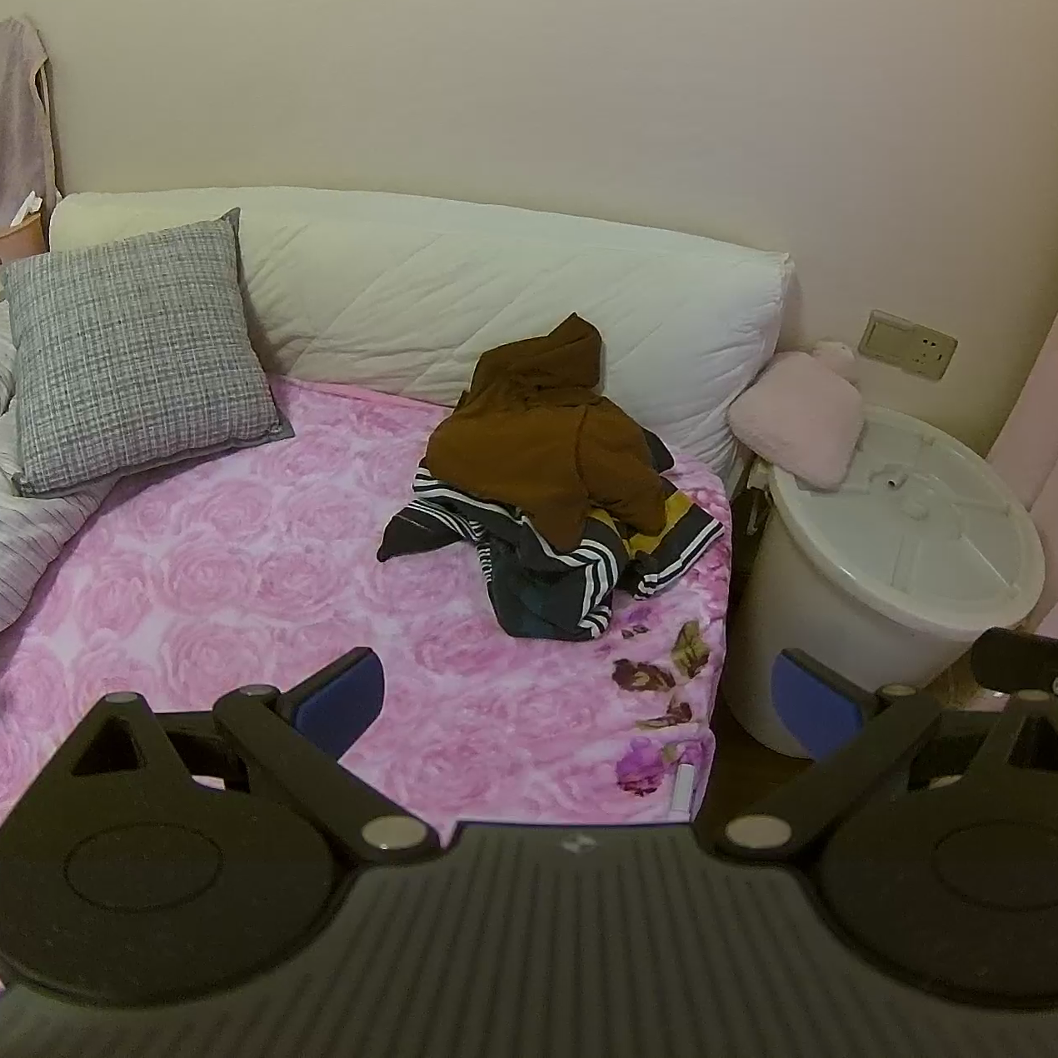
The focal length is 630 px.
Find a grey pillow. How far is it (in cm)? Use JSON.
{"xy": [139, 367], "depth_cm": 67.2}
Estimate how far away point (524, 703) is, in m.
0.583
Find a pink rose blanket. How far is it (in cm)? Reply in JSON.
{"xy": [209, 578], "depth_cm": 65.2}
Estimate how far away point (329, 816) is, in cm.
6.5
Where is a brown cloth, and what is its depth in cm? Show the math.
Pixel: (533, 439)
Endpoints: (461, 490), (629, 418)
Apparent size = sqrt((629 - 461)^2 + (490 - 418)^2) = 183 px
Physical size: about 21.3 cm
Distance from the camera = focal length * physical size / apparent size = 630 * 21.3 / 183 = 73.3 cm
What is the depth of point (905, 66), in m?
0.632
